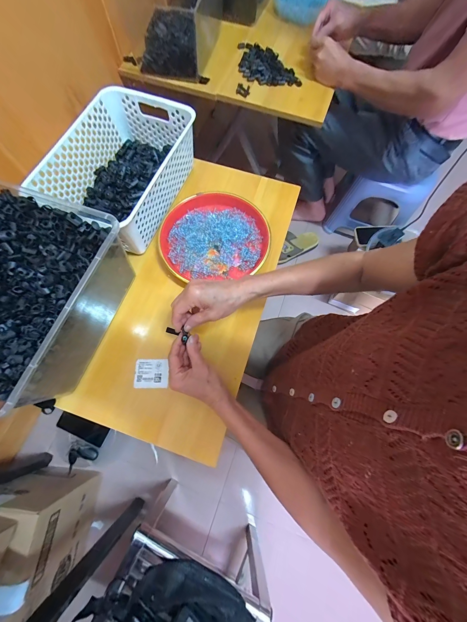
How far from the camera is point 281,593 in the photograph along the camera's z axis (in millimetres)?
1227

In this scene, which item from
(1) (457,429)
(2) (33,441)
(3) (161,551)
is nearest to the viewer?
(1) (457,429)

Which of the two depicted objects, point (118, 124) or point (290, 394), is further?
point (118, 124)

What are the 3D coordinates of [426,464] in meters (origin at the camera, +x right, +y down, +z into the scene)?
(0.139, 0.111, 0.176)

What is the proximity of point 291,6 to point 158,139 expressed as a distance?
696 mm

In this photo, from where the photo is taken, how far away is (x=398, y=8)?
0.635 meters

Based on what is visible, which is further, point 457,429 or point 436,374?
point 436,374

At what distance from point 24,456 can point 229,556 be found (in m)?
0.728

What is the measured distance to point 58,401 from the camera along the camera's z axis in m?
0.410

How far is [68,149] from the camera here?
0.461 metres

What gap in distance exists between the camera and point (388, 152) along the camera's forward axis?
72.5 centimetres

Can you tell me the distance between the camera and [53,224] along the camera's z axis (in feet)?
1.218

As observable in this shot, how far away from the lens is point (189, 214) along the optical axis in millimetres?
524

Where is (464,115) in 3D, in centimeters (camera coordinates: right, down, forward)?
(57.7, -48.8, 60.8)

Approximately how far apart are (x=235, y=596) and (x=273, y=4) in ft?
5.367

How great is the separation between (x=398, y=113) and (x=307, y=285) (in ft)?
2.010

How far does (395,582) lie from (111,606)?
592 millimetres

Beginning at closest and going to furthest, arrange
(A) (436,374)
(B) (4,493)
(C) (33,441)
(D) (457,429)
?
(D) (457,429), (A) (436,374), (B) (4,493), (C) (33,441)

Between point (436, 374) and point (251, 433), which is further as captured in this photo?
point (251, 433)

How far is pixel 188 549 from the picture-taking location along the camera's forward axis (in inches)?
28.29

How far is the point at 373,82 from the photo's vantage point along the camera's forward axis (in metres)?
0.609

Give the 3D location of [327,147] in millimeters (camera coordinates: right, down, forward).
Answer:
(304, -531, 789)

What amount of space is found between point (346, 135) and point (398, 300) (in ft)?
2.400
